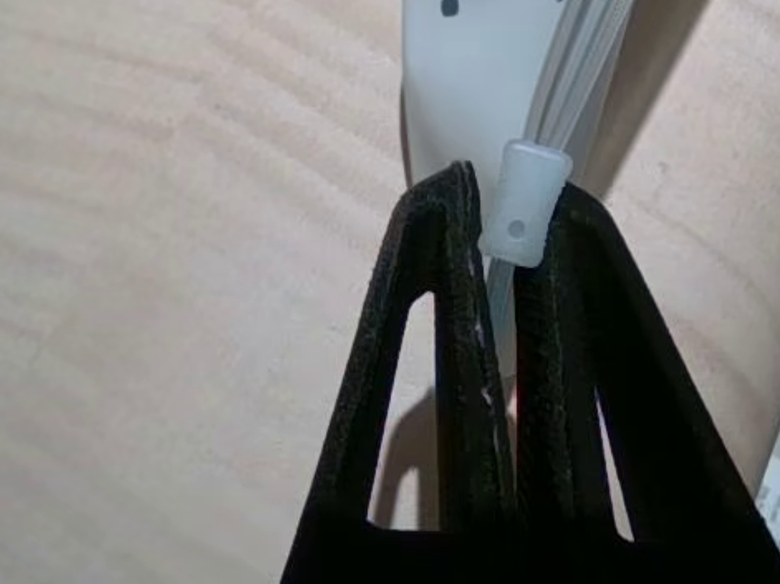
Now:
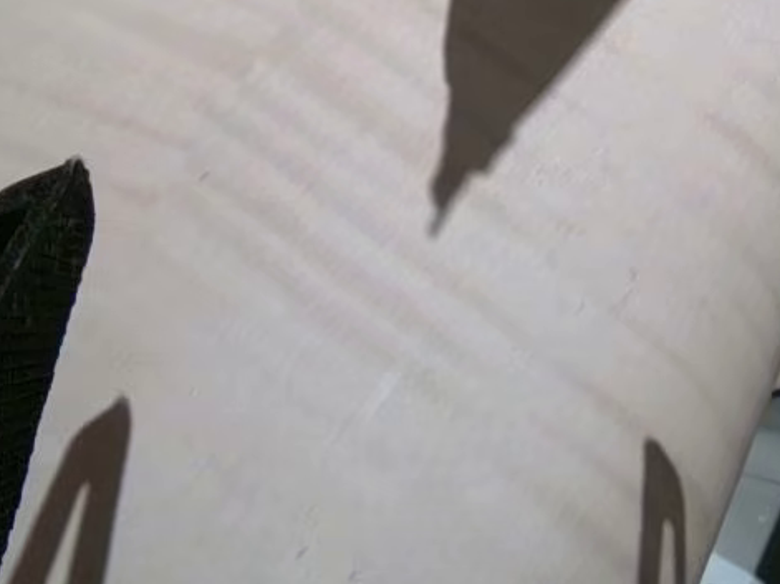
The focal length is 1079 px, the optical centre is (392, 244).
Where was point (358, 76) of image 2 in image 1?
out of view
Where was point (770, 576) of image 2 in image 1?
out of view
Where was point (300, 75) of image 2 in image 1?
out of view
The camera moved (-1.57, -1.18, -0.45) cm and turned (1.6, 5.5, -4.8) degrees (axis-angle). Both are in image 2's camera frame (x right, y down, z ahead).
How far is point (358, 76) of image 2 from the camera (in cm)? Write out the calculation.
In image 1: out of view, so can't triangulate
Depth by eye ≈ 23.5 cm
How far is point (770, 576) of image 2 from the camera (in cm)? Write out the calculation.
In image 1: out of view, so can't triangulate
Depth by eye ≈ 72.1 cm
